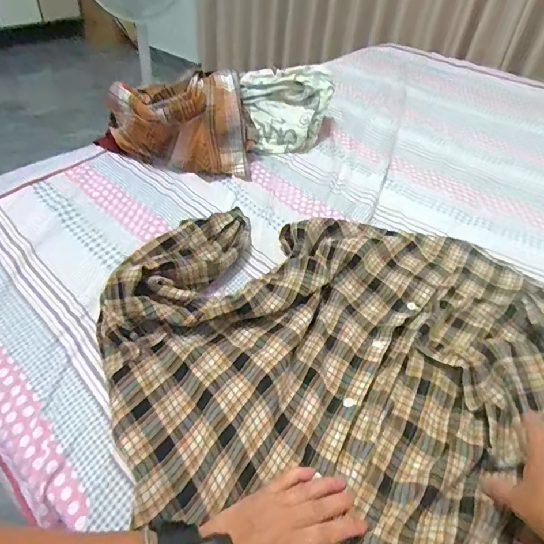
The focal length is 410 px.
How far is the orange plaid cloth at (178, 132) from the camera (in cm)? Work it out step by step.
Edge pixels: (109, 125), (245, 124)
True span ≈ 26.1 cm
Apparent span = √((245 − 109)² + (125 − 124)²) = 136 px
Distance from the camera = focal length × true span ÷ apparent span = 410 × 26.1 ÷ 136 = 78.7 cm
